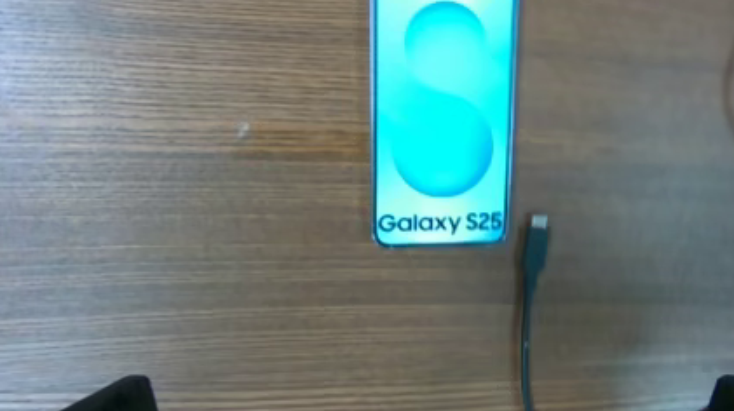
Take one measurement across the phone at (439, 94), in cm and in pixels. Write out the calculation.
Real size ≈ 7.0 cm
Edge pixels: (372, 94), (513, 94)
Apparent size = 513 - 372 = 141 px
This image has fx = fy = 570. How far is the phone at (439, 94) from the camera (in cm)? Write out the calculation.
Distance = focal length * real size / apparent size = 570 * 7.0 / 141 = 28.3 cm
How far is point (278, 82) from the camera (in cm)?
26.9
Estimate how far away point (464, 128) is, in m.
0.281
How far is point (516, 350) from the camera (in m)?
0.321
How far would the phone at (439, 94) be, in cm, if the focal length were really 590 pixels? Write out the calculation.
Distance = focal length * real size / apparent size = 590 * 7.0 / 141 = 29.3 cm
